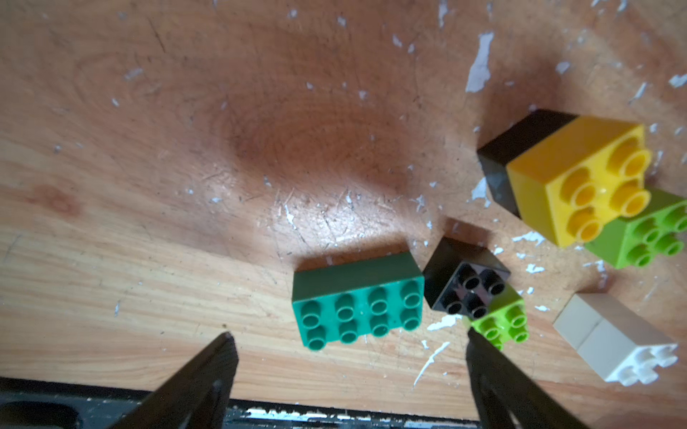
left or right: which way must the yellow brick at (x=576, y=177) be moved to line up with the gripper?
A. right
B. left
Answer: B. left
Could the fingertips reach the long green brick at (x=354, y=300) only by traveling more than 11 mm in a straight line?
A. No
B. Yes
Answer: B. Yes
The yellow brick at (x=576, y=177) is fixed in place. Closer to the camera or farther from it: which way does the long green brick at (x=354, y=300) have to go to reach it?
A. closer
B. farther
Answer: A. closer
